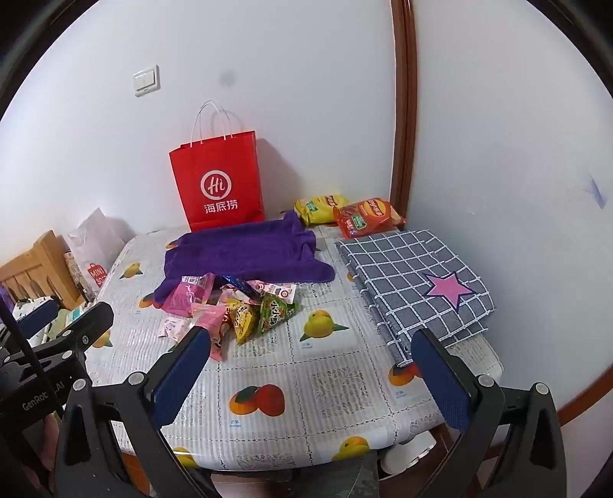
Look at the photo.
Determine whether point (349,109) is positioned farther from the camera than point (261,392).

yes

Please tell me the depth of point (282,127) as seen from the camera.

62.0 cm

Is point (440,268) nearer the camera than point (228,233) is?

yes

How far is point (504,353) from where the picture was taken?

38.1 cm

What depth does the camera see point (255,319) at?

37.8 cm

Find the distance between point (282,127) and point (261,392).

67.2 cm

